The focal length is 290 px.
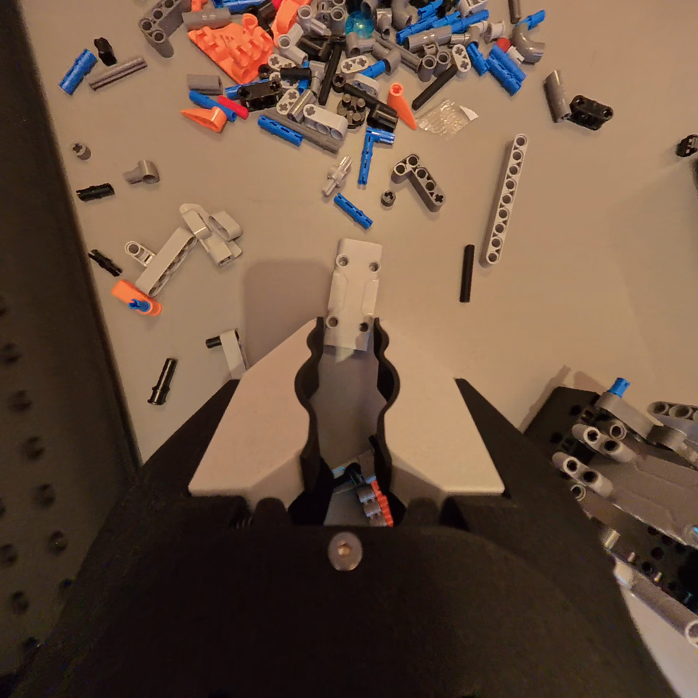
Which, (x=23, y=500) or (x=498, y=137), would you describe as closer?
(x=23, y=500)

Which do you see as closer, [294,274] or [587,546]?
[587,546]

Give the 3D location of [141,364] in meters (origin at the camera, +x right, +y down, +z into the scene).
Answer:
(-0.110, 0.008, 0.154)

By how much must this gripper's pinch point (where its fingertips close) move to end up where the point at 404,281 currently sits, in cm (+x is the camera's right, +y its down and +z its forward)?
(3.0, -2.2, 0.9)

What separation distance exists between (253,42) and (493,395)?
22.1 cm

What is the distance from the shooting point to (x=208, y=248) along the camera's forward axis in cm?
15.3

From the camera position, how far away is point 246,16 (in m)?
0.15

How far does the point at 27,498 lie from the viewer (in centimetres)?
13.1

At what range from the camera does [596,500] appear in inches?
5.39

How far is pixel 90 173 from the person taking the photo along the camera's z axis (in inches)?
6.09

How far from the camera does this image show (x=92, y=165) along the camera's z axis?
15.5 cm

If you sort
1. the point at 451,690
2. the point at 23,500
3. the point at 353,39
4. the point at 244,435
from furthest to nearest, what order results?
1. the point at 353,39
2. the point at 23,500
3. the point at 244,435
4. the point at 451,690

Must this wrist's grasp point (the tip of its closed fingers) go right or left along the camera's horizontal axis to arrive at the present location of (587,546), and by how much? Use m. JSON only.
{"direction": "right", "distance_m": 0.044}

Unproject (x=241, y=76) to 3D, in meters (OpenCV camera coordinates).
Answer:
(-0.056, -0.141, 0.152)

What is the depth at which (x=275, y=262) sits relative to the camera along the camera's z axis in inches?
6.24

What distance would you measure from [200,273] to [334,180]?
0.283 feet

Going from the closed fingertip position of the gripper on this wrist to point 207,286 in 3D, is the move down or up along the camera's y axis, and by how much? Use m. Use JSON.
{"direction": "up", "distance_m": 0.019}

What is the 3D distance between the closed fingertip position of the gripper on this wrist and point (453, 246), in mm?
72

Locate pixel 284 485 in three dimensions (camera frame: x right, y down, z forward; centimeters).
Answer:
(-1.5, 3.2, 6.8)

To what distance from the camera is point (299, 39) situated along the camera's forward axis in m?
0.15

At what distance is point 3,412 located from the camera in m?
0.13

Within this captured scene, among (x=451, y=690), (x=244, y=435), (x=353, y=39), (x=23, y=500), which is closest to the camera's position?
(x=451, y=690)

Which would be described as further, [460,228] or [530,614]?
[460,228]

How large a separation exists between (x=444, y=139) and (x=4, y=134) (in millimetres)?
216

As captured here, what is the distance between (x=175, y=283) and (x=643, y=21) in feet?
0.99

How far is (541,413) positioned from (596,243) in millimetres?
100

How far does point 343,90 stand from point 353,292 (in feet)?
0.36
